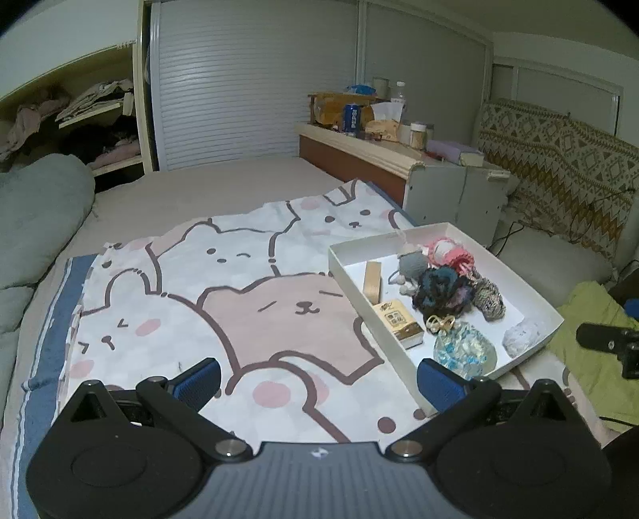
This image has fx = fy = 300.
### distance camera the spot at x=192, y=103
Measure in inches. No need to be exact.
Estimated at 38 in.

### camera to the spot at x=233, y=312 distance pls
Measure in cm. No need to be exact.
The depth is 44 cm.

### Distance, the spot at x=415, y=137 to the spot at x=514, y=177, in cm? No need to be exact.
It comes to 98 cm.

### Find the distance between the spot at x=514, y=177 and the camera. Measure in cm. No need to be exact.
It's about 130 cm away.

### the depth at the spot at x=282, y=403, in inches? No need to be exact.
Somewhere near 13 in.

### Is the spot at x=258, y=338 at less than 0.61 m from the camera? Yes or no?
yes

